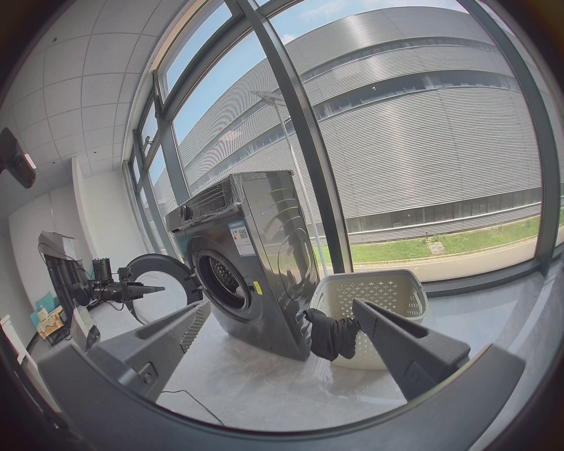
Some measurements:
| deeper object, point [293, 343] vs point [340, 288] | point [340, 288] |
| camera depth of point [253, 185] | 46.5 cm |
| depth to point [346, 327] | 39.0 cm |
| depth reading for point [206, 275] | 72.7 cm |
| farther object (point [271, 141] | point [245, 228]) | point [271, 141] |
